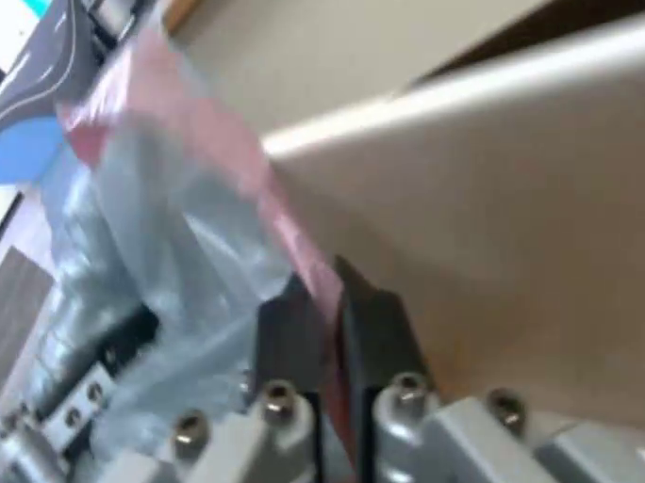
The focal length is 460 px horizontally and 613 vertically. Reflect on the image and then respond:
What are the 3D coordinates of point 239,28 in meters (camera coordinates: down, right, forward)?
(-0.142, -0.074, 0.405)

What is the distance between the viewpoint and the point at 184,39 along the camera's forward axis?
1.377 ft

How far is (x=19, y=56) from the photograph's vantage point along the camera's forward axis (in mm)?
4946

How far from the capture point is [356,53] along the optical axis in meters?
0.401

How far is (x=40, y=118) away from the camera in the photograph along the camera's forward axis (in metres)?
5.094

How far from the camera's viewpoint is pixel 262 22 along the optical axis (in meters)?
0.397

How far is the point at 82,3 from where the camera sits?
5.338 meters

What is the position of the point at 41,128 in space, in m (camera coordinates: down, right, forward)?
(-0.992, -3.280, 5.134)

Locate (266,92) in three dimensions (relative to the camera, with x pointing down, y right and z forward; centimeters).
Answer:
(-10.9, -5.5, 44.9)

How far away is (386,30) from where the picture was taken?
0.382 meters

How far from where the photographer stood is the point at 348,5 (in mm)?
372

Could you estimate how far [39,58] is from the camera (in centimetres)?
502.8
